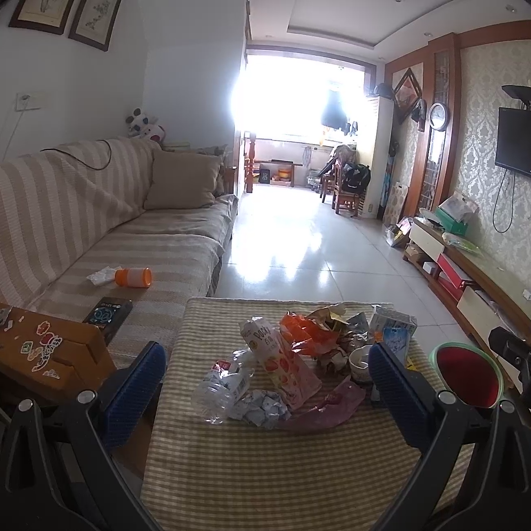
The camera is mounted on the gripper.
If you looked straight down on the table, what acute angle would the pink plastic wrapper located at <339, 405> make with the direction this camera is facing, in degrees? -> 56
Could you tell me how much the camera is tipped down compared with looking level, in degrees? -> 27
